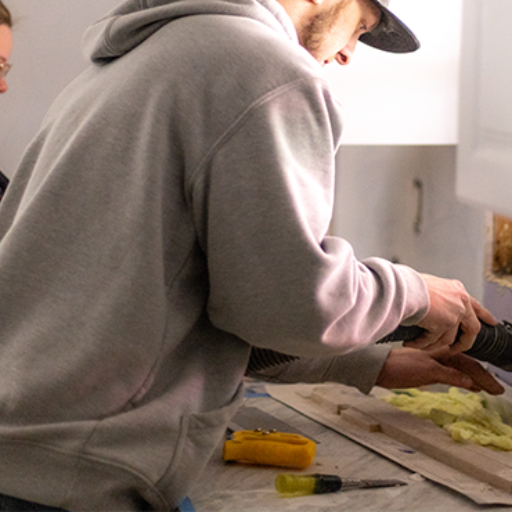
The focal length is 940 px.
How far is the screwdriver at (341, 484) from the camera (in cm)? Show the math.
Edge pixels: (274, 485), (405, 485)
Actual span across the view ~ 19.2 cm
Apparent span = 405 - 274 = 131 px
Distance = focal length * actual span / apparent span = 940 * 19.2 / 131 = 137.8 cm
